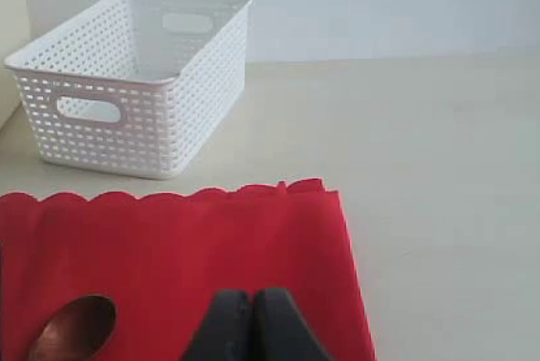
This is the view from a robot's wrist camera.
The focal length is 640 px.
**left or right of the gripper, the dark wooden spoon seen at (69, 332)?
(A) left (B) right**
A

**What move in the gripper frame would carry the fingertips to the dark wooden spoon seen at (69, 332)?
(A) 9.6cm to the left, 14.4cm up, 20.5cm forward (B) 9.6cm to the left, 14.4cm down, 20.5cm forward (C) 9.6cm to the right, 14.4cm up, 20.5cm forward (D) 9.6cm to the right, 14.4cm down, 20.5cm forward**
B

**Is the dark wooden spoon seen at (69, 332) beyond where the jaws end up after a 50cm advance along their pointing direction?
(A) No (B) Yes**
A

